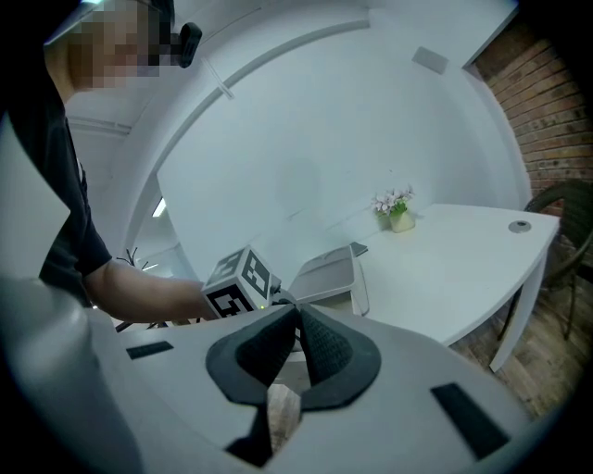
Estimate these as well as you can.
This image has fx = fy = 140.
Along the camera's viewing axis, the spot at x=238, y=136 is 72.5 centimeters out.
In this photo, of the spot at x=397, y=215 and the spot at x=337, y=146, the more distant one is the spot at x=337, y=146.
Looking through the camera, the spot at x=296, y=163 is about 69.2 centimeters away.
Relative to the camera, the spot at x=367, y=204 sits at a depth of 65.4 centimeters.
